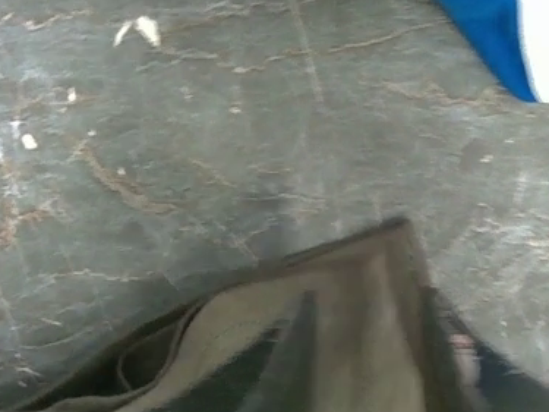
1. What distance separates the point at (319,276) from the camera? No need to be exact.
roughly 205 mm
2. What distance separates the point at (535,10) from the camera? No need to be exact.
roughly 179 mm
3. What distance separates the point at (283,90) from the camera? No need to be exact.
roughly 193 mm
